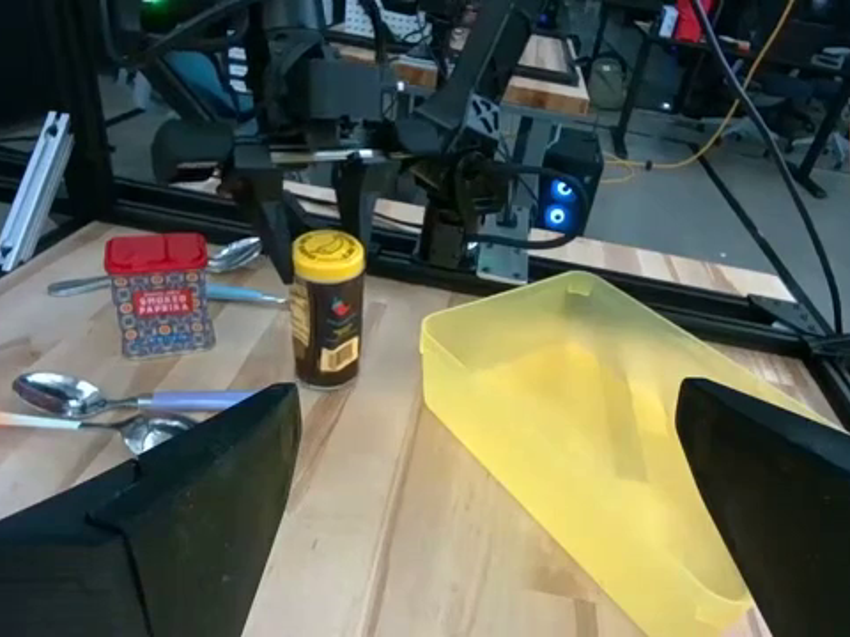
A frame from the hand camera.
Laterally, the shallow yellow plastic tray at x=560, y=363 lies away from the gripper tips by 8.4 centimetres to the right.
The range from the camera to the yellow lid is 37.8 centimetres.
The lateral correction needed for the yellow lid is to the left.
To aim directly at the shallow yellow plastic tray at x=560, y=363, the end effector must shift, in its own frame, down.
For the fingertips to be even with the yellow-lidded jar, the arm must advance 26.2 centimetres.
